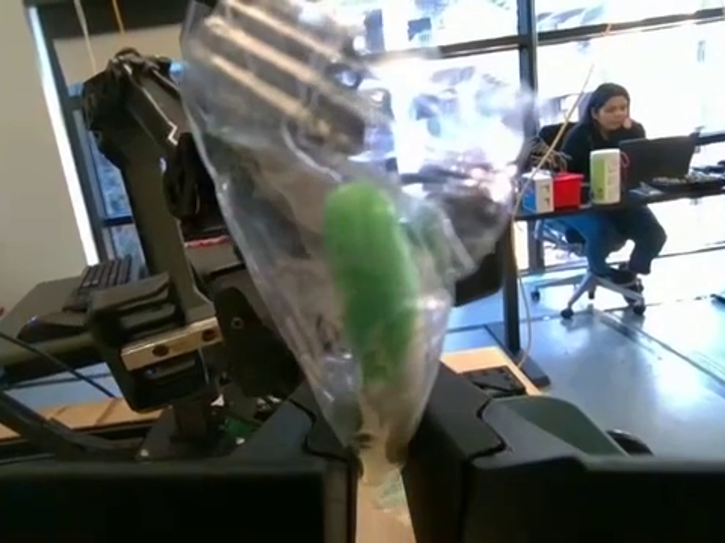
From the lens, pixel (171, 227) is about 0.503m away.
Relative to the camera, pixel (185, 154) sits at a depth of 0.301m.
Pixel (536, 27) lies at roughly 3.260m from the camera.
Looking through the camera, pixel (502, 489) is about 0.049m away.
